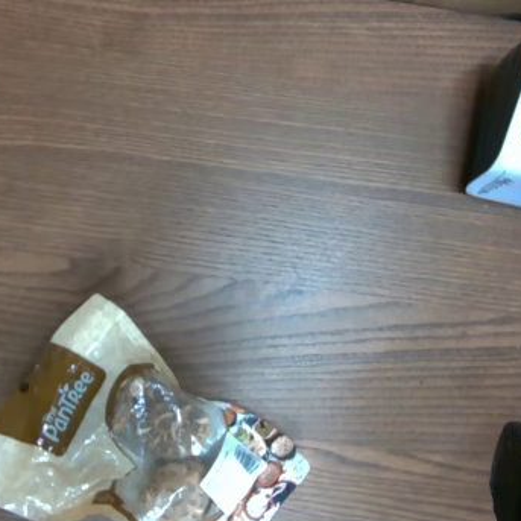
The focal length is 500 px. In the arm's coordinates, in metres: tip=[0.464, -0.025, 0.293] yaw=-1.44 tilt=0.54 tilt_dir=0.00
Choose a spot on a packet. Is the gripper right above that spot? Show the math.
Packet: pixel (104, 445)
Going straight down, the gripper lands at: (192, 345)
Error right in the picture ≈ -0.062 m
Error up in the picture ≈ -0.068 m
Picture right, in the arm's axes = (cos(yaw), sin(yaw)) = (cos(-1.44), sin(-1.44)) = (0.130, -0.991)
Picture up, in the arm's axes = (-sin(yaw), cos(yaw)) = (0.991, 0.130)
Move = error right × picture right + error up × picture up = -0.062 × (0.130, -0.991) + (-0.068) × (0.991, 0.130) = (-0.075, 0.053) m
Goal = tip + move = (0.464, -0.025) + (-0.075, 0.053) = (0.389, 0.028) m
Length of the move = √((-0.075)² + 0.053²) = 0.092 m
Lined up (within 0.02 m)? 0.092 ≥ 0.02, so no
